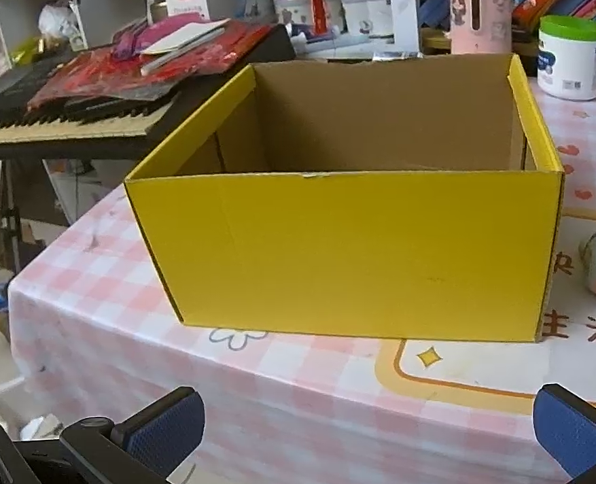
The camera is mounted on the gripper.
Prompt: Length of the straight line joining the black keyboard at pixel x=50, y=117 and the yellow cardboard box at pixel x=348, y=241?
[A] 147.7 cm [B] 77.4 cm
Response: B

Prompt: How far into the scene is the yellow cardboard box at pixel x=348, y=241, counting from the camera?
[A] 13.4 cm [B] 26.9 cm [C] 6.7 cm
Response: B

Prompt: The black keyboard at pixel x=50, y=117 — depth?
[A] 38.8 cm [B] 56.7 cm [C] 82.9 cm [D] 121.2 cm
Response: C

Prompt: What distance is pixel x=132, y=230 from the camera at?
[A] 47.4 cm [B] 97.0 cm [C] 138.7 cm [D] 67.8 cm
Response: A

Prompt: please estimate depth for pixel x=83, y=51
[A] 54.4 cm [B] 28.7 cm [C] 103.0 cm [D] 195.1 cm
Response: C

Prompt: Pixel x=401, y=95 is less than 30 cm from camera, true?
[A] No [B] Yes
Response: A

